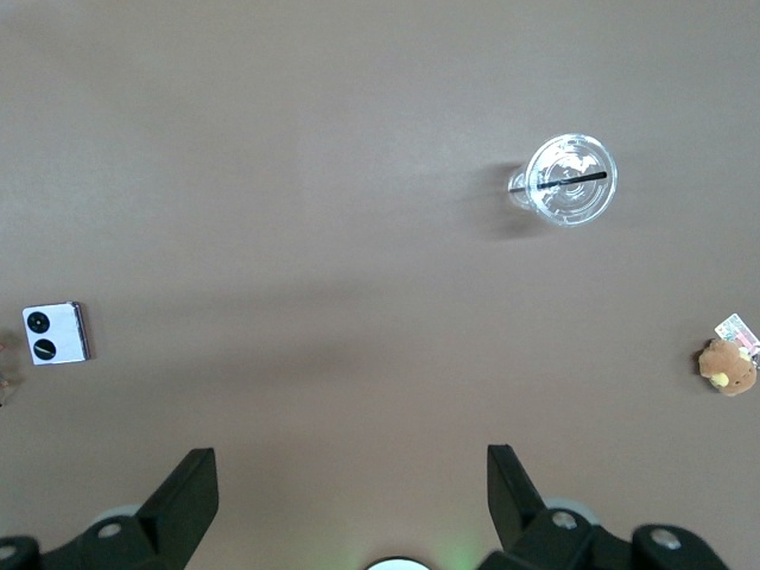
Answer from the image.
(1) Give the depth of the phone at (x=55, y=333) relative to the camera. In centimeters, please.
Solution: 64.3 cm
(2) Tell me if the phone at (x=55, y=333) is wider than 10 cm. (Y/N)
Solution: N
